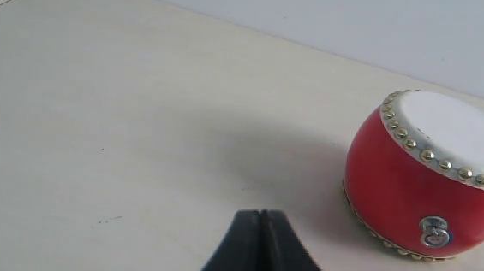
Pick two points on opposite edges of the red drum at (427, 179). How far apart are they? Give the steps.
Actual size ≈ 13.7 cm
Edge pixels: (383, 240), (479, 111)
Apparent size = √((479 - 383)² + (240 - 111)²) = 161 px
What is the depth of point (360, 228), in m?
0.367
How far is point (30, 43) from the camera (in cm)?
46.1
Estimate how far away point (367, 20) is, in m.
0.611
